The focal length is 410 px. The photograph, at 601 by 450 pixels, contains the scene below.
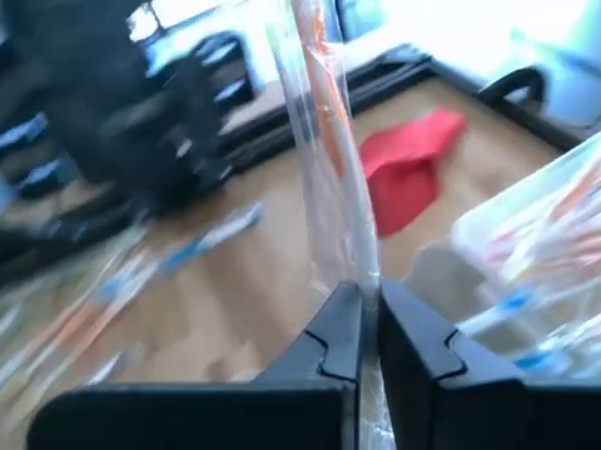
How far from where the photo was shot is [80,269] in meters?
0.465

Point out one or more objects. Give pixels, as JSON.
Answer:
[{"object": "wrapped orange toothbrush", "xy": [323, 151]}]

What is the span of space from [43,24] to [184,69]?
0.085m

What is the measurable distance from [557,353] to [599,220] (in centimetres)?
13.1

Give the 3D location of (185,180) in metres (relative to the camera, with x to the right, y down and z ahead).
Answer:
(-0.134, -0.053, 0.494)

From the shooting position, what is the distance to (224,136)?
0.532 meters

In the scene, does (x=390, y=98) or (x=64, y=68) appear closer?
(x=64, y=68)

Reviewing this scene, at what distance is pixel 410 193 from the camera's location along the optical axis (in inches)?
15.65

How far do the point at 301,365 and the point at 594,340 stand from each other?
0.707 feet

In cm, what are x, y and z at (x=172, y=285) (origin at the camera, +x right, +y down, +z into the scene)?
(-12.9, 6.2, 42.5)

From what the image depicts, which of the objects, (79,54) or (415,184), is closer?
(79,54)

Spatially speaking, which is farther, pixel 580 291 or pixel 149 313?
pixel 149 313

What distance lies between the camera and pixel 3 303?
465 mm

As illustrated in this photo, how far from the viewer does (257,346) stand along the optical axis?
354 mm

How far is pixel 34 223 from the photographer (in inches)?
18.39

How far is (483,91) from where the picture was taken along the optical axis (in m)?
0.455

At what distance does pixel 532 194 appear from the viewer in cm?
30.9

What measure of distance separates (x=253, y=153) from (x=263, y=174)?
0.032 metres
